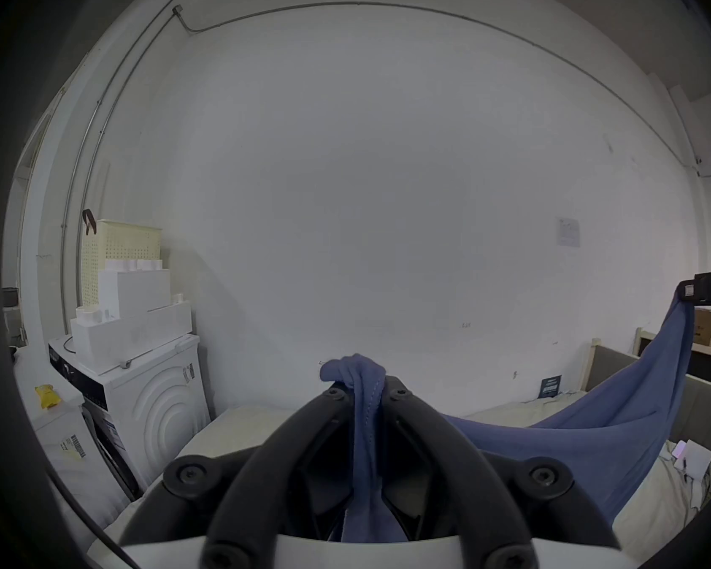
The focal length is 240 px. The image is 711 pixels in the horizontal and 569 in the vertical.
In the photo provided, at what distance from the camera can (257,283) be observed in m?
1.041

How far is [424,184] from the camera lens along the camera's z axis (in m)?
0.989

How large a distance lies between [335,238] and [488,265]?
721mm

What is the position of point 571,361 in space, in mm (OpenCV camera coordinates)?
(1309, 499, 1020)

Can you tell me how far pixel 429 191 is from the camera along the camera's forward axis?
3.252ft

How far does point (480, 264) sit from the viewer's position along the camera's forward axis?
1007 mm

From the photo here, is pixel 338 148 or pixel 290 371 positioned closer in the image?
pixel 338 148

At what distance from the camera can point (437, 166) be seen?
982 mm

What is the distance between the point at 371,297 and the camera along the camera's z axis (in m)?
1.028

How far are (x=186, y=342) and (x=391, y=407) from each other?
3.640 ft

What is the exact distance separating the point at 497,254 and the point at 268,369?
1.225m

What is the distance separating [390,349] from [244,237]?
84.3 cm

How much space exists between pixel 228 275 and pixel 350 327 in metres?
0.629

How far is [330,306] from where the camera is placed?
1036 mm

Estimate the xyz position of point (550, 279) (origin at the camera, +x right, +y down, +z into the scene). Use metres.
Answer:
(1.039, -0.017, 1.001)

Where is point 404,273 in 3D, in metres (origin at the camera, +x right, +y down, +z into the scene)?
(0.213, -0.046, 1.018)

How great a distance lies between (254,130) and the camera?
0.982 meters

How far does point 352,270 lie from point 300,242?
259 millimetres

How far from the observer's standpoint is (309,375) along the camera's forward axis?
105.8cm
